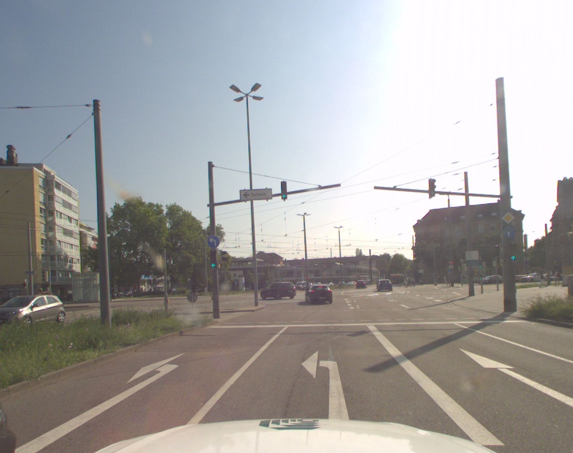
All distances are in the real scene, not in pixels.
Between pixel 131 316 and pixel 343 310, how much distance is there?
38.1 ft

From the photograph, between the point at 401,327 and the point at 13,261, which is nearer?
the point at 401,327

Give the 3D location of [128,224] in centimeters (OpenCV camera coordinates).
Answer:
(-3153, -13, 7304)

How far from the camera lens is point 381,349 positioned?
7832mm

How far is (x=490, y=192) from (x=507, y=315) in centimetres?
581

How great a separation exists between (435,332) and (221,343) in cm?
637

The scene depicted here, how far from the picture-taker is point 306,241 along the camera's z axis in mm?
65909

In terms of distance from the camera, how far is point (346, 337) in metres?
9.86

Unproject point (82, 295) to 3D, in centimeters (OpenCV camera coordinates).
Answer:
(-2915, 976, 5073)

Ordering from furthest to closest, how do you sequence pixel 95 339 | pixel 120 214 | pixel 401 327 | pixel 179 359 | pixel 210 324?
pixel 120 214
pixel 210 324
pixel 401 327
pixel 95 339
pixel 179 359

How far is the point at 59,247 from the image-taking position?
222 feet

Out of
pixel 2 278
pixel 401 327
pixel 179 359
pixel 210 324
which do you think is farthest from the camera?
pixel 2 278

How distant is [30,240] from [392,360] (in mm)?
70472

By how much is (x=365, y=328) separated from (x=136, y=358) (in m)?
7.18

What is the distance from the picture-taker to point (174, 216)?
8068cm

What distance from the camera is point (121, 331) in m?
8.75

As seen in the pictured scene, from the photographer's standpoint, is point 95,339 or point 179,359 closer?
point 179,359

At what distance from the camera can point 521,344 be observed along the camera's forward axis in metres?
8.28

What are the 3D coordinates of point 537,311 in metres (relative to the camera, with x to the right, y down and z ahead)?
(9.46, 3.18, 13.50)

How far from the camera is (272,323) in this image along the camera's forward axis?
1400cm

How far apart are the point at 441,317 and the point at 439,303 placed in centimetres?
999

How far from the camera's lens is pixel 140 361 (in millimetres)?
7066

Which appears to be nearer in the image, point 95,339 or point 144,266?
point 95,339
